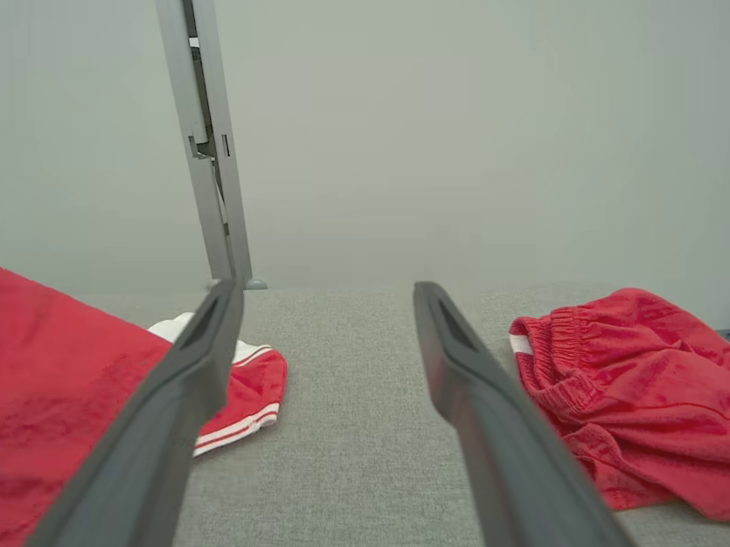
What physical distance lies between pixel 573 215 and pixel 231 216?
0.587 metres

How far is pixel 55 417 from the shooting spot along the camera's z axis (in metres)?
0.229

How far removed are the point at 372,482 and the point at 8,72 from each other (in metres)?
0.794

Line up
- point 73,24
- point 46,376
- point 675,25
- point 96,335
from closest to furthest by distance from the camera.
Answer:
point 46,376
point 96,335
point 73,24
point 675,25

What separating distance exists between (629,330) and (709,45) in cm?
63.1

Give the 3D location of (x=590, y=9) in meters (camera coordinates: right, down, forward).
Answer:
(0.325, -0.382, 0.637)

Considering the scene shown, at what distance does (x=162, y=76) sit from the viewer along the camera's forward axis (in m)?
0.621

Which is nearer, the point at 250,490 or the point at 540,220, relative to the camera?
the point at 250,490

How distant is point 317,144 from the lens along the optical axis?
0.687m

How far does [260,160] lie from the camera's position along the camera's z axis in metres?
0.692

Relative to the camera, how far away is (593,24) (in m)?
0.645

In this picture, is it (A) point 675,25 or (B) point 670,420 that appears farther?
(A) point 675,25

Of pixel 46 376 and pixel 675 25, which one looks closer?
pixel 46 376

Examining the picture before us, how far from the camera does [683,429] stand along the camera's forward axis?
251mm

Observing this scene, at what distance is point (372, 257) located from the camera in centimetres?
78.3

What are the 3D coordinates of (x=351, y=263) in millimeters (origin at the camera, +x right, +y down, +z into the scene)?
(-25, -18, 785)

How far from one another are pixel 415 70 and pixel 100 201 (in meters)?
0.567

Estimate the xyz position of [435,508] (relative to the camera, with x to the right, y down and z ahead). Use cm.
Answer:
(3.8, 12.7, 24.2)

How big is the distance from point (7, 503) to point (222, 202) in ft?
1.909

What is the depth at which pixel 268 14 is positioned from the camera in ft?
1.971

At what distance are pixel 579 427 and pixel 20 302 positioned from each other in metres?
0.353

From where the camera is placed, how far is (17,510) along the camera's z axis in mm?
202

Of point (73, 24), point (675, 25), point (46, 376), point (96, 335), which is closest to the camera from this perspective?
point (46, 376)
